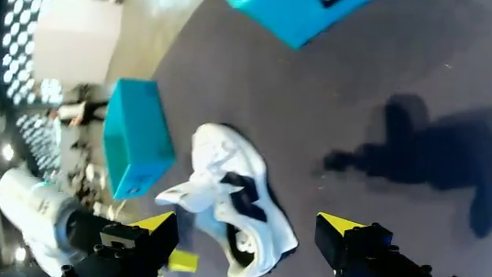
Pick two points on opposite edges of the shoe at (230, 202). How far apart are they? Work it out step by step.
True size: about 14.8 cm
Endpoints: (202, 230), (266, 169)
Size in the image = sqrt((266 - 202)^2 + (230 - 169)^2) = 88 px
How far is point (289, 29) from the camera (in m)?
0.228
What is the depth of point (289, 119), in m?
0.299
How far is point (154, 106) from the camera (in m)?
0.535
